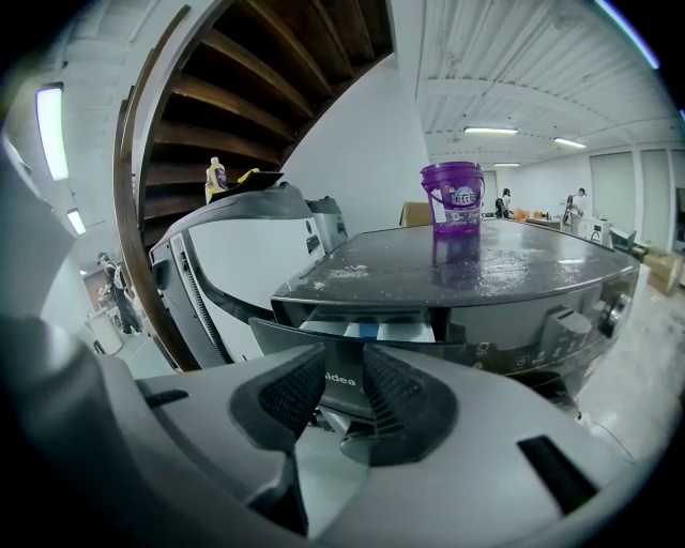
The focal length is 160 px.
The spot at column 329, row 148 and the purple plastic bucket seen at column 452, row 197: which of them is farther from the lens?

the spot at column 329, row 148

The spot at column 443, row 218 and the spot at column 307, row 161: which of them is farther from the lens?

the spot at column 307, row 161

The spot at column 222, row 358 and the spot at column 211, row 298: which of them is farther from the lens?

the spot at column 222, row 358

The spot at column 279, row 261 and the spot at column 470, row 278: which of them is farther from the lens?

the spot at column 279, row 261

